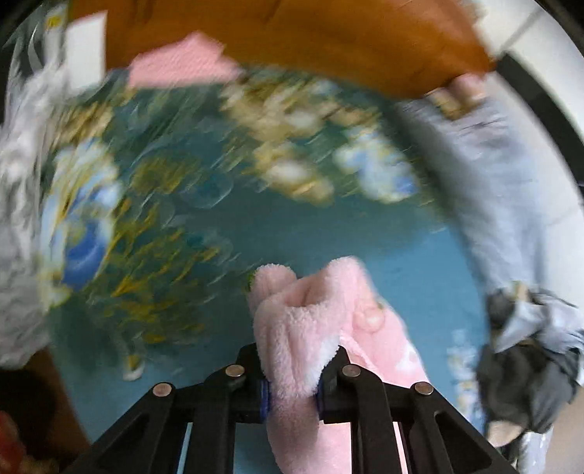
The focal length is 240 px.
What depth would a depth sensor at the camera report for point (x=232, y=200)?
276mm.

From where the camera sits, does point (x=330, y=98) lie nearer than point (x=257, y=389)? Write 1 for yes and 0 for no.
0

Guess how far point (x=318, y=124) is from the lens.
436mm.

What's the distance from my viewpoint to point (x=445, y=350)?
309mm.

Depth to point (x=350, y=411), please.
63mm.

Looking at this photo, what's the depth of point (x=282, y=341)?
81mm.

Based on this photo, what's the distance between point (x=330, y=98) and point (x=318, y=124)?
158mm.

